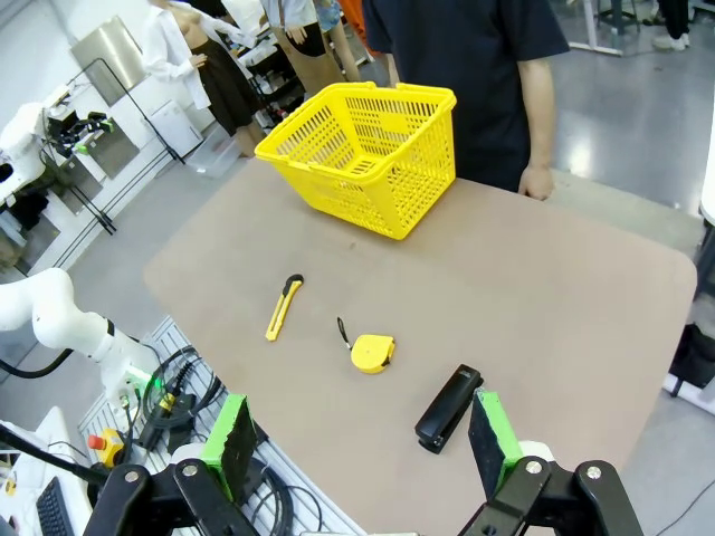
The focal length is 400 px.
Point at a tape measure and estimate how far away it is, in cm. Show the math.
Position in the image: (369, 353)
Edge pixels: (354, 365), (366, 334)
Size in pixels = sqrt((366 - 354)^2 + (365 - 334)^2) = 33 px
Real size: about 5.2 cm
Depth = focal length * real size / size in pixels = 400 * 5.2 / 33 = 63.0 cm
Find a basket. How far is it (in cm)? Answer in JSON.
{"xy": [363, 156], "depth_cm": 93.9}
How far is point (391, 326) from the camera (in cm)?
63.7
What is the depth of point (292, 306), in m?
0.749
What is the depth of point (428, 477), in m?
0.472
